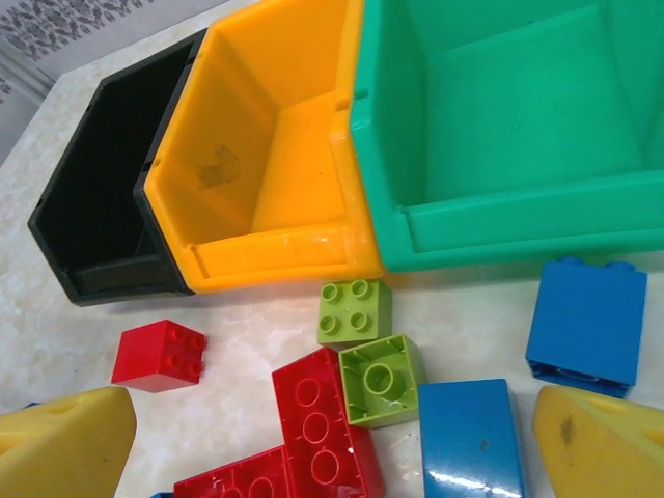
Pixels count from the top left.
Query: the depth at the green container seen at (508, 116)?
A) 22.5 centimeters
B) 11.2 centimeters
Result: A) 22.5 centimeters
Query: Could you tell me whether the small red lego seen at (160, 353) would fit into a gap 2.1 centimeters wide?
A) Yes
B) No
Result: B) No
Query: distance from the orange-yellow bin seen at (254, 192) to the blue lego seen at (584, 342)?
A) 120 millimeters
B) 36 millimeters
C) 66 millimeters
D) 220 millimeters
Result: D) 220 millimeters
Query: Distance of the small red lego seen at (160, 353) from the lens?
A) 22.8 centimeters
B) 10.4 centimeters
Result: A) 22.8 centimeters
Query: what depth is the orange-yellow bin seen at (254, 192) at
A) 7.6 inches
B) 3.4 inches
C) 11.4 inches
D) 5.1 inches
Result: C) 11.4 inches
